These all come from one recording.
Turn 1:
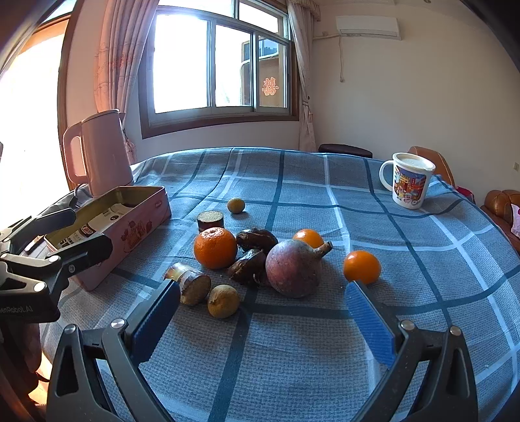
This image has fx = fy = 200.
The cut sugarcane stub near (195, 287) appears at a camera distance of 0.153 m.
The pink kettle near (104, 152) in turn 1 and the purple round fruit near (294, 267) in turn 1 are 0.524 m apart.
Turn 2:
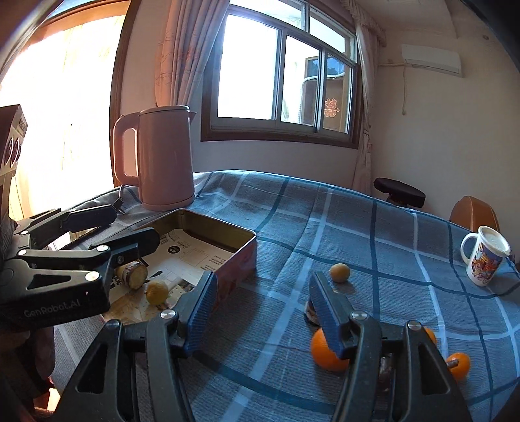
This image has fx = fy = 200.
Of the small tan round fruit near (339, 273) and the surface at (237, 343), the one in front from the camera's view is the surface at (237, 343).
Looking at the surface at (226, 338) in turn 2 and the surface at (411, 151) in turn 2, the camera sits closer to the surface at (226, 338) in turn 2.
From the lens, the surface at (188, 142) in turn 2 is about 0.402 m away.
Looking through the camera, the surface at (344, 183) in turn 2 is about 2.197 m away.
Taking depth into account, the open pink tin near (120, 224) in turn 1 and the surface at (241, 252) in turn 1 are 0.161 m apart.
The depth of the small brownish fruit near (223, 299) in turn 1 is 0.147 m.
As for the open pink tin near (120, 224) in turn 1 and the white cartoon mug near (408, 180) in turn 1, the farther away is the white cartoon mug.
